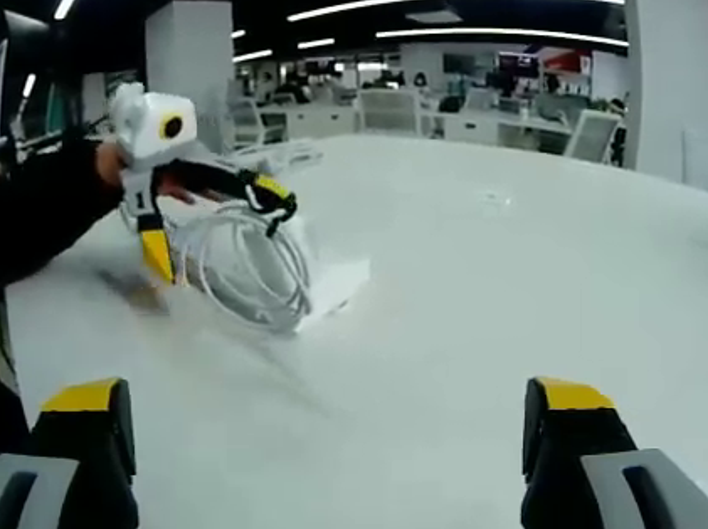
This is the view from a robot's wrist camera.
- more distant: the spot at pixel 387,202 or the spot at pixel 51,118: the spot at pixel 51,118
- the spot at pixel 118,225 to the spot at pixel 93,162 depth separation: 0.163 metres
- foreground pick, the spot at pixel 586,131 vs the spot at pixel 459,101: the spot at pixel 586,131
